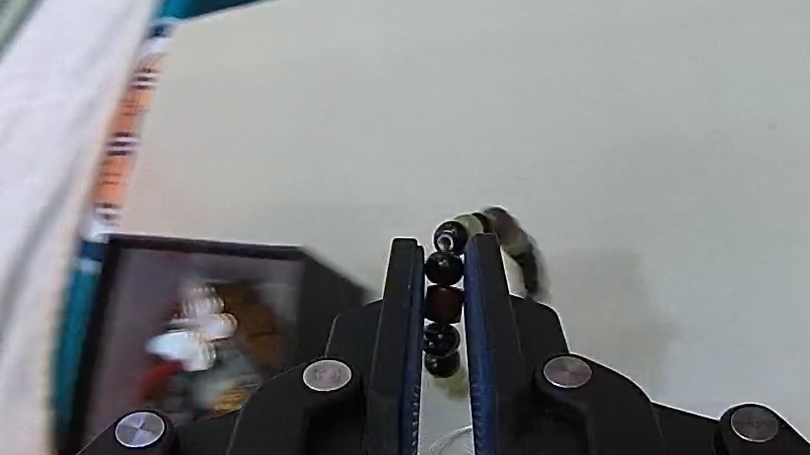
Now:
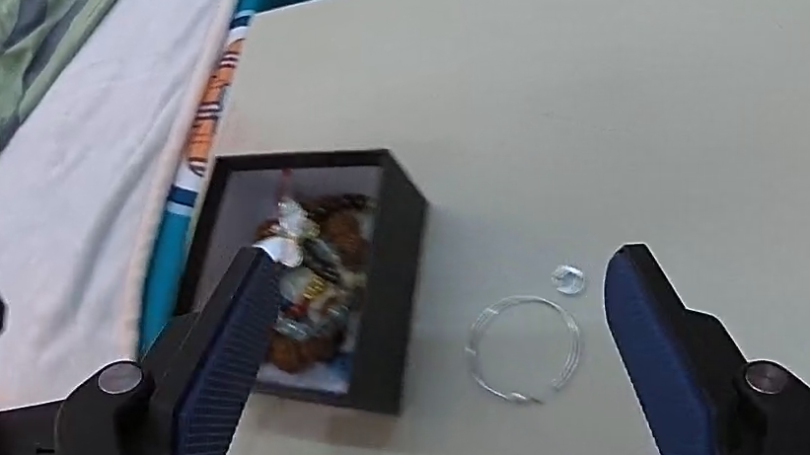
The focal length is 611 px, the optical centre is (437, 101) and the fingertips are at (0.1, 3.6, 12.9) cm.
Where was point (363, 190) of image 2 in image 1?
[280, 284]
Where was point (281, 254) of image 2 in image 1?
[185, 352]
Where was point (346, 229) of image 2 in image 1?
[264, 326]
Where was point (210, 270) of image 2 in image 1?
[111, 356]
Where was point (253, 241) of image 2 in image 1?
[155, 329]
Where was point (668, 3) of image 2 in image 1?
[662, 20]
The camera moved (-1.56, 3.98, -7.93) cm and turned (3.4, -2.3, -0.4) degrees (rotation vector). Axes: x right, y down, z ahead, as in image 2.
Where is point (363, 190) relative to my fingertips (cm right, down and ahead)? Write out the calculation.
In image 1: (280, 284)
Lens distortion: small
With the camera's turn undone = (280, 284) rotated by (-3.4, 2.3, 0.4) degrees = (302, 321)
Shift in y = 321 - 190 = 131 px
Pixels from centre = 321 - 101 = 220 px
Depth = (focal length · move down - pixels from centre · move ahead) / shift = (611 · 3.98 - 220 · (-7.93)) / 131 = (2431.78 - (-1744.6)) / 131 = 4176.38 / 131 = 31.9 cm
Right of the camera = (x - centre x) · depth / focal length = (363 - 437) · 31.9 / 611 = -3.9 cm
Down from the camera = (y - centre y) · depth / focal length = (190 - 101) · 31.9 / 611 = 4.6 cm
Offset = (right, down, depth) - fingertips = (-3.9, 4.6, 31.9) - (0.1, 3.6, 12.9) = (-4.0, 1.0, 19.0) cm
Would the fingertips close on that exact spot? no
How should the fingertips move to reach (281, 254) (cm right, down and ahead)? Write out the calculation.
In image 1: (185, 352)
Lens distortion: too large to triangulate
Depth by eye ≈ 30.5 cm
Right of the camera ≈ -8.2 cm
Down from the camera ≈ 8.0 cm
Offset = (right, down, depth) - fingertips = (-8.2, 8.0, 30.5) - (0.1, 3.6, 12.9) = (-8.3, 4.4, 17.6) cm
Would the fingertips close on that exact spot? no
